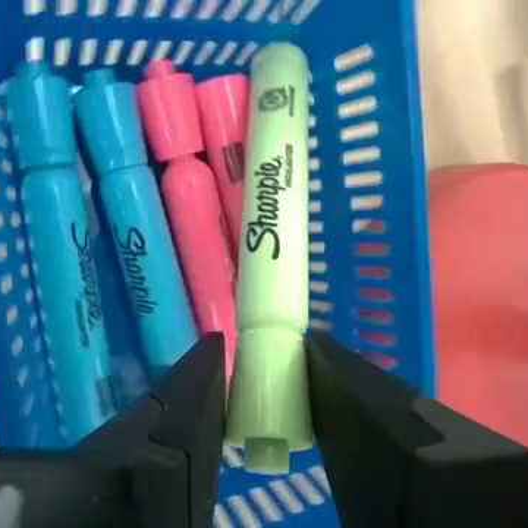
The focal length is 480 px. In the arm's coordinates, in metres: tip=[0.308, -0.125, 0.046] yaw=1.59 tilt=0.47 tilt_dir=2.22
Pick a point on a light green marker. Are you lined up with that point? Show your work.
Light green marker: at (272, 220)
Spot straight below the gripper: (265, 348)
Error right in the image ≈ 0.004 m
Error up in the image ≈ 0.029 m
Image right, in the arm's axes = (cos(yaw), sin(yaw)) = (cos(1.59), sin(1.59)) = (-0.019, 1.000)
Image up, in the arm's axes = (-sin(yaw), cos(yaw)) = (-1.000, -0.019)
Move = error right * image right + error up * image up = 0.004 * (-0.019, 1.000) + 0.029 * (-1.000, -0.019) = (-0.029, 0.003) m
Target = tip + move = (0.308, -0.125) + (-0.029, 0.003) = (0.279, -0.122) m
Length of the move = sqrt((-0.029)^2 + 0.003^2) = 0.029 m
Lined up (within 0.02 m)? 0.029 >= 0.02, so no
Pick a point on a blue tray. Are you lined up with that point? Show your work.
Blue tray: at (380, 175)
Spot straight below the gripper: (265, 348)
Error right in the image ≈ 0.041 m
Error up in the image ≈ 0.042 m
Image right, in the arm's axes = (cos(yaw), sin(yaw)) = (cos(1.59), sin(1.59)) = (-0.019, 1.000)
Image up, in the arm's axes = (-sin(yaw), cos(yaw)) = (-1.000, -0.019)
Move = error right * image right + error up * image up = 0.041 * (-0.019, 1.000) + 0.042 * (-1.000, -0.019) = (-0.043, 0.040) m
Target = tip + move = (0.308, -0.125) + (-0.043, 0.040) = (0.265, -0.085) m
Length of the move = sqrt((-0.043)^2 + 0.040^2) = 0.059 m
Lined up (within 0.02 m)? 0.059 >= 0.02, so no
